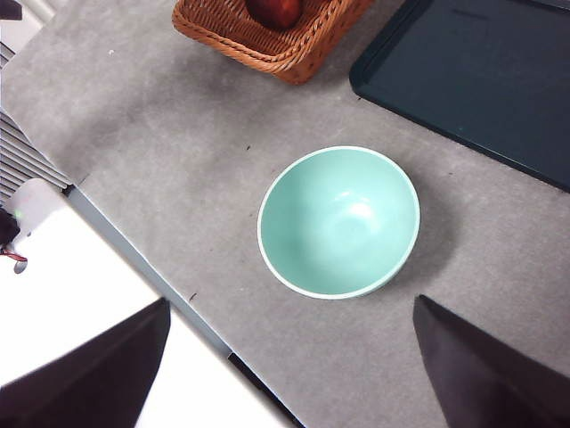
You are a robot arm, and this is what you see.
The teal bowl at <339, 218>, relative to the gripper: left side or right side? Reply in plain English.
My answer: right.
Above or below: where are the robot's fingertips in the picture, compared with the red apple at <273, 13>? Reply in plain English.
The robot's fingertips appear below the red apple at <273, 13> in the picture.
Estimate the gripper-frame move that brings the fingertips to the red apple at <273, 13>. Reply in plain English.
Move the gripper 1.9cm to the left, 11.4cm up and 36.8cm forward.
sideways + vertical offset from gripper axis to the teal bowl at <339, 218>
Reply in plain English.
Move 4.1cm to the right and 5.7cm down.
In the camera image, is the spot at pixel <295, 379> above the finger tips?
No.
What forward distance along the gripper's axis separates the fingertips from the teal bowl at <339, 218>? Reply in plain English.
21.6cm from the fingertips.
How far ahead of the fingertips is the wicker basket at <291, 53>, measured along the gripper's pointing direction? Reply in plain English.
28.6cm ahead.
